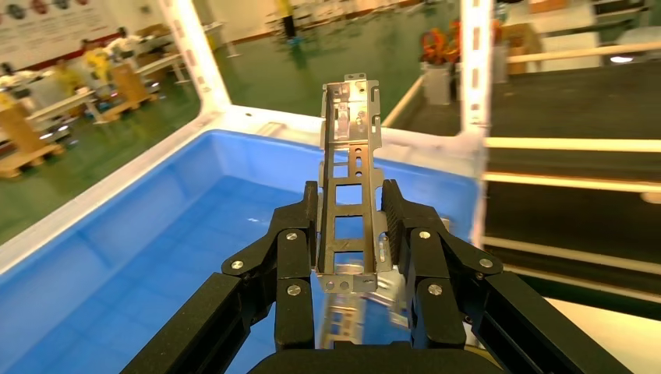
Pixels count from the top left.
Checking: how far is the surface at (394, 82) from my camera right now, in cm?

356.4 centimetres

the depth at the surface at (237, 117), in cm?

65.4 centimetres

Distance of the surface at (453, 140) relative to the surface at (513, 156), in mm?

536 millimetres

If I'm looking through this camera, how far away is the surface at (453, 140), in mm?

496 millimetres

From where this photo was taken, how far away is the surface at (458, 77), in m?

1.303 metres

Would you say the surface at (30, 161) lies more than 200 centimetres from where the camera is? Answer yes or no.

yes

